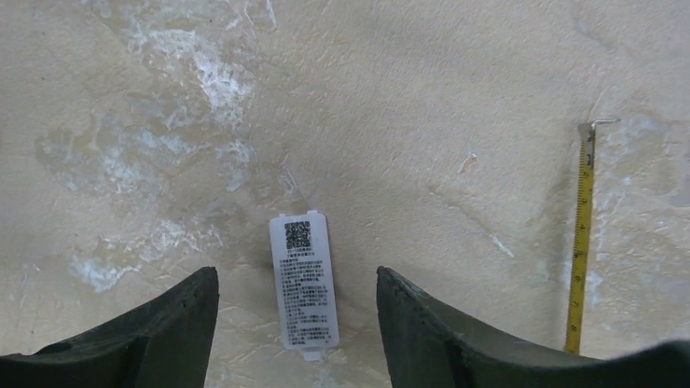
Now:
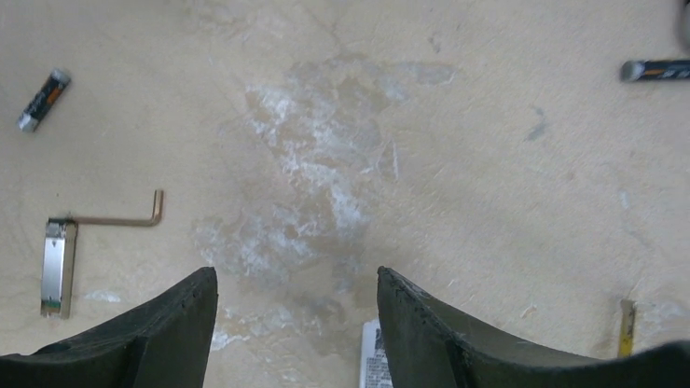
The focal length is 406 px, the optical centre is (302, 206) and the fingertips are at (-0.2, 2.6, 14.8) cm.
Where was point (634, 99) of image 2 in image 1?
out of view
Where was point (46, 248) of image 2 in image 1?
out of view
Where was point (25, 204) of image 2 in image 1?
out of view
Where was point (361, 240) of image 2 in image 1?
[245, 117]
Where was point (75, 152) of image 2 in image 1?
out of view
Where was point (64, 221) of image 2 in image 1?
out of view
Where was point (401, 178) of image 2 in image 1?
[280, 24]
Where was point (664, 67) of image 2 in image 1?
out of view
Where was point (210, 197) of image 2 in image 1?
[48, 104]
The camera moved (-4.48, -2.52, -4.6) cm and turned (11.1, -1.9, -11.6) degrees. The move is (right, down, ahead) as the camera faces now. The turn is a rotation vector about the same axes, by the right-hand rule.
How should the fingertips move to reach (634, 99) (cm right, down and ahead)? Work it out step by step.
In image 1: out of view, so can't triangulate
Depth ≈ 20.4 cm
Right of the camera ≈ 17.0 cm
Down from the camera ≈ -5.5 cm
Offset = (right, down, depth) - fingertips = (17.0, -5.5, 20.4) - (-0.2, 2.6, 14.8) = (17.2, -8.1, 5.6) cm
Would closing now pinch that exact spot? no
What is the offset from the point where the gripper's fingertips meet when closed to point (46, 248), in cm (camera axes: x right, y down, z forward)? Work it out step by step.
In image 1: out of view, so can't triangulate
Depth ≈ 23.4 cm
Right of the camera = (x - centre x) * depth / focal length = (46 - 302) * 23.4 / 406 = -14.8 cm
Down from the camera = (y - centre y) * depth / focal length = (248 - 206) * 23.4 / 406 = 2.4 cm
Offset = (right, down, depth) - fingertips = (-14.8, 2.4, 23.4) - (-0.2, 2.6, 14.8) = (-14.6, -0.2, 8.6) cm
Would closing now pinch that exact spot? no
